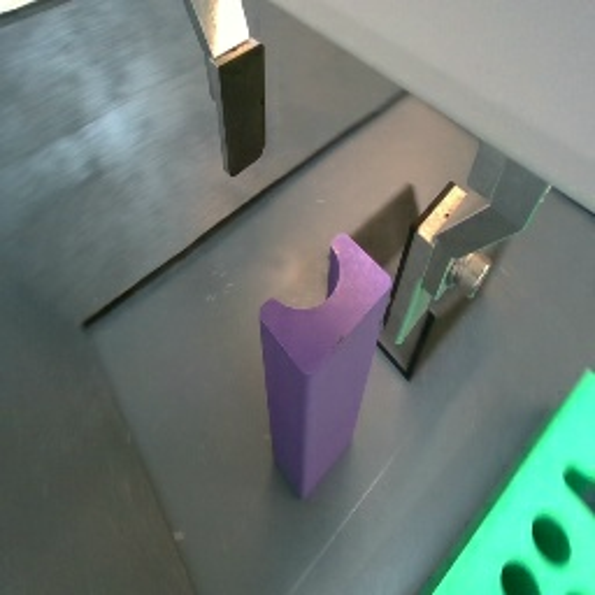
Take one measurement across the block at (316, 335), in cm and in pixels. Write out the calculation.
Physical size: about 14.6 cm
Edges: (281, 469), (343, 235)
Apparent size = sqrt((343 - 281)^2 + (469 - 235)^2) = 242 px
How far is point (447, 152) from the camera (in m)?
0.464
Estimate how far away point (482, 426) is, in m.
0.300
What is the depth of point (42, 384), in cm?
26.7
